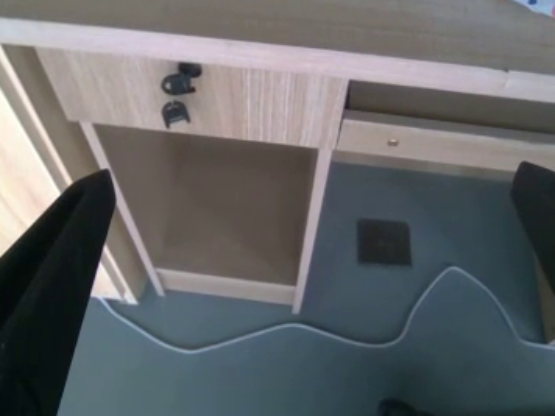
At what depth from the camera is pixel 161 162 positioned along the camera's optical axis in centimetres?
90.9

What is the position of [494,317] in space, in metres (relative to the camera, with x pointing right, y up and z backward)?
(0.458, -0.231, -1.092)

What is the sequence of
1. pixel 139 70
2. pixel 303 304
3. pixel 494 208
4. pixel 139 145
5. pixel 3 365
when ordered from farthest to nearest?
1. pixel 494 208
2. pixel 303 304
3. pixel 139 145
4. pixel 139 70
5. pixel 3 365

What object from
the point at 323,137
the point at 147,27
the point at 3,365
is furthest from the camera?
the point at 323,137

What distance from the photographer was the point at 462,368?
3.413ft

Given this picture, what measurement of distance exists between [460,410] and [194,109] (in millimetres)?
817

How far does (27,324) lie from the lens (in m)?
0.08

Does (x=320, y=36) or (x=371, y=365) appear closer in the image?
(x=320, y=36)

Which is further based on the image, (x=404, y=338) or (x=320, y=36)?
(x=404, y=338)

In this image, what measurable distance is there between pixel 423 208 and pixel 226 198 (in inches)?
18.93

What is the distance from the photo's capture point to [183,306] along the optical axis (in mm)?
1083

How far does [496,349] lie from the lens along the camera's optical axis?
3.479ft

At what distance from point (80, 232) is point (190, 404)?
37.98 inches

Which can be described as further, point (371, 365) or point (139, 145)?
point (371, 365)

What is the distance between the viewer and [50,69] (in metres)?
0.50

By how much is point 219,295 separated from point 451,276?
506 millimetres

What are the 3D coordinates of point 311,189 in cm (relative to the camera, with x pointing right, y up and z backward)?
(4.6, 2.4, -69.7)

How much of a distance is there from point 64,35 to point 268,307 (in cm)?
75.8

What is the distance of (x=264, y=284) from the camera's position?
98.1 cm

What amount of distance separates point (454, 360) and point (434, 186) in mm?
422

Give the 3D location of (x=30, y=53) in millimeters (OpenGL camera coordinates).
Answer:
(-250, 156, -513)

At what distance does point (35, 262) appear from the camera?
0.312 feet

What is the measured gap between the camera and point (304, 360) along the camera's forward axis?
3.394 feet
